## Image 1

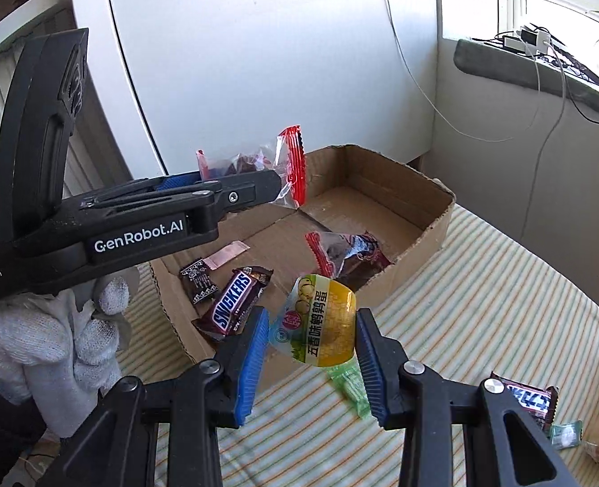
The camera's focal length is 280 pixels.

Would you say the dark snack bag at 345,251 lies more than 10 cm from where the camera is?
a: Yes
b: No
a
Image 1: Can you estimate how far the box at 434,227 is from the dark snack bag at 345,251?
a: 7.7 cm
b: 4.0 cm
a
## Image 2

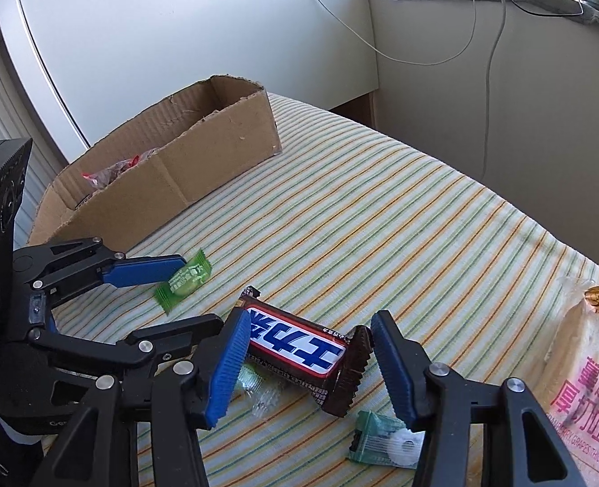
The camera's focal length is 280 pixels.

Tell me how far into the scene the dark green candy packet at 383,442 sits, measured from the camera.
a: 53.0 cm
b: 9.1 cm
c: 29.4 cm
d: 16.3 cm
b
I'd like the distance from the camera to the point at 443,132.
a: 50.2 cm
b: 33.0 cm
a
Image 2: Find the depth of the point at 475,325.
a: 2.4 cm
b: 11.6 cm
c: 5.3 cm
b
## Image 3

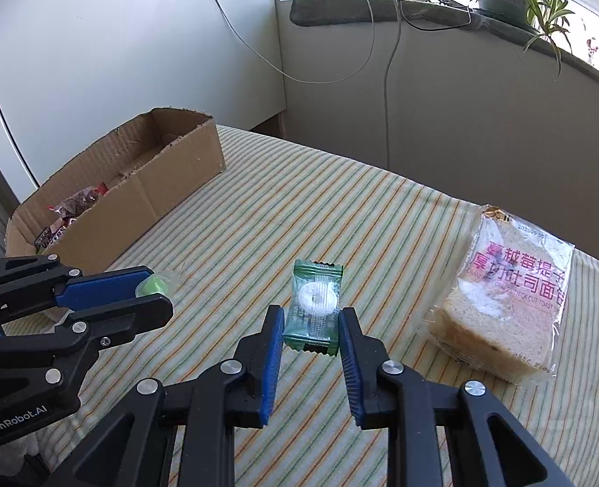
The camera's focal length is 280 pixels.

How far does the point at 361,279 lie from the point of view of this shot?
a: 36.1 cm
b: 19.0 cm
b
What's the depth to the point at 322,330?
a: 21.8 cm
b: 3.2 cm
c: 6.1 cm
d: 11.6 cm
d
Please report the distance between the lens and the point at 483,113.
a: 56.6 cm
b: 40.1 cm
b
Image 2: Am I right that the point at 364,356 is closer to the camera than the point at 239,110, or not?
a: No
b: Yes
b
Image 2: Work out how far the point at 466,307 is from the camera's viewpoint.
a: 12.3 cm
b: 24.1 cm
a
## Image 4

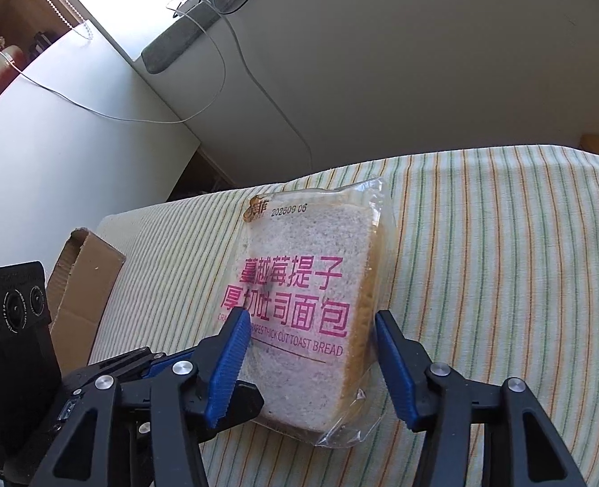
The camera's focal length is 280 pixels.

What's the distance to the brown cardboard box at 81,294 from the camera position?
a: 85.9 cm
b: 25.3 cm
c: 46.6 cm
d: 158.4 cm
b
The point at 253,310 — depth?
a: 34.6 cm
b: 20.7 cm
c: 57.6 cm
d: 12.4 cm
d
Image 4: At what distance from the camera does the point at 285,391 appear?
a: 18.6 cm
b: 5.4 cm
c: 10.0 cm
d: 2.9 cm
c
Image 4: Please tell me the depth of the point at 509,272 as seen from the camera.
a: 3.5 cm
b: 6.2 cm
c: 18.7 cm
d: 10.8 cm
d
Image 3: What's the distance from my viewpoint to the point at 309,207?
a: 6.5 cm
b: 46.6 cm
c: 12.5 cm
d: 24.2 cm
d
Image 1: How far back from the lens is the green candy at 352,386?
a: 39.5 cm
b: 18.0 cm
b
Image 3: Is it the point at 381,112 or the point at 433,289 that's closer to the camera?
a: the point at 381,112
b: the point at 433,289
b
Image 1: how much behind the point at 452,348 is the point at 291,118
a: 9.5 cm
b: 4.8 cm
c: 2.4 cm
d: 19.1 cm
d
